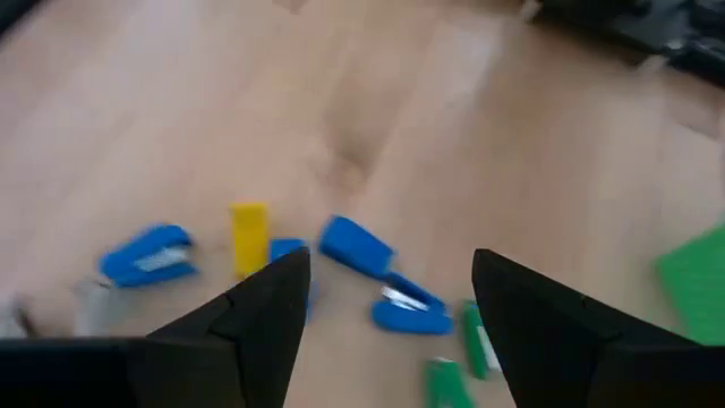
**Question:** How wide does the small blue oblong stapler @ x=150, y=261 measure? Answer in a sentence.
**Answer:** From the image, the width of the small blue oblong stapler @ x=150, y=261 is estimated at 25 millimetres.

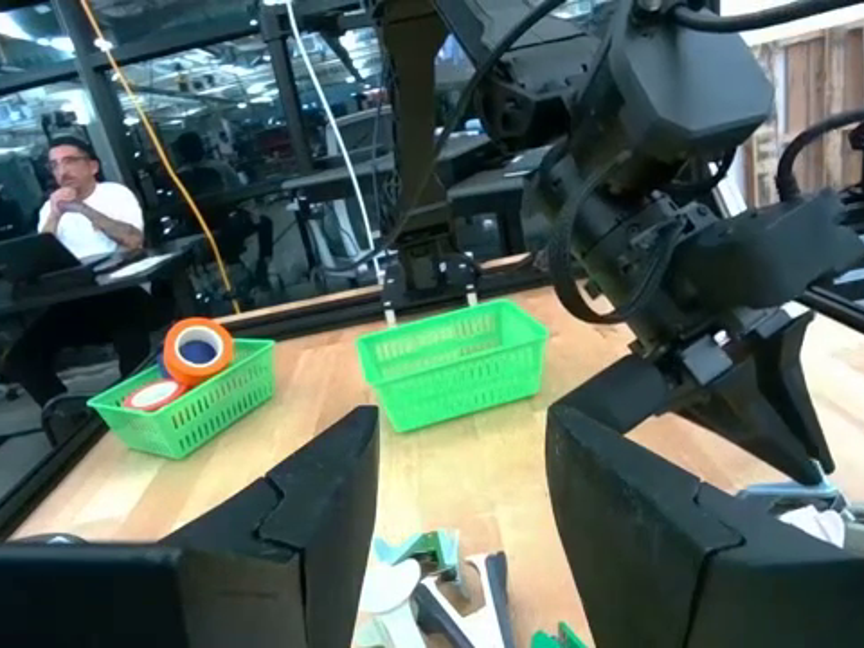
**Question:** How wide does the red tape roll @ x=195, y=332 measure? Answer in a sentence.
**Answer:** From the image, the width of the red tape roll @ x=195, y=332 is estimated at 63 millimetres.

